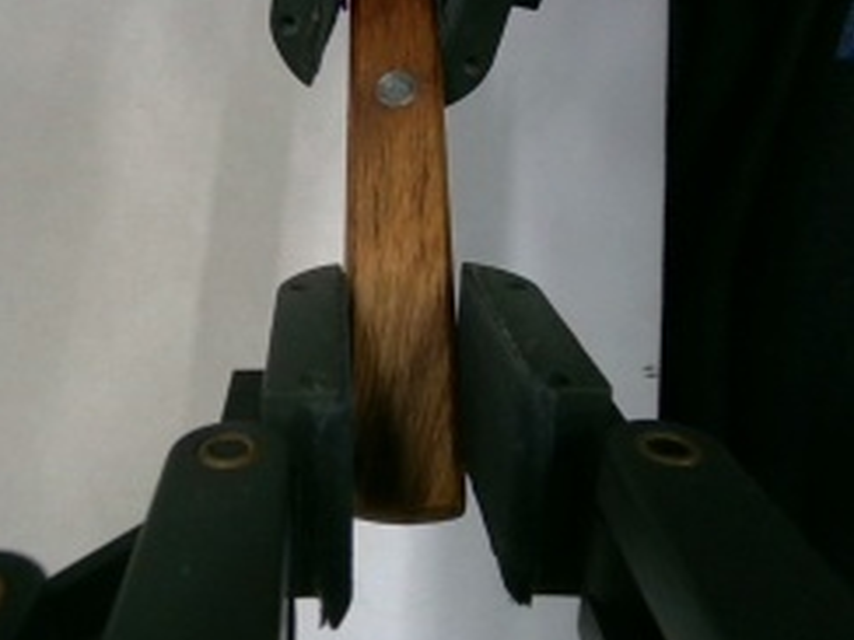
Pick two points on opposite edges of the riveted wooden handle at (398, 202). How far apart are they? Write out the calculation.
True size ≈ 1.2 cm
Edges: (348, 205), (446, 201)
Size in the image = √((446 − 348)² + (205 − 201)²) = 98 px
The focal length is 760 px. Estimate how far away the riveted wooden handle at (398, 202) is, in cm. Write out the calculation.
Distance from the camera = focal length × true size ÷ size in the image = 760 × 1.2 ÷ 98 = 9.3 cm
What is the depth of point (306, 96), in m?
0.180
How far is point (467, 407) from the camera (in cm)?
8.8
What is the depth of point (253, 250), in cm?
17.5
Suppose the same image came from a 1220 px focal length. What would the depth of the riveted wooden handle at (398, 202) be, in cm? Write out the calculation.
Distance from the camera = focal length × true size ÷ size in the image = 1220 × 1.2 ÷ 98 = 14.9 cm
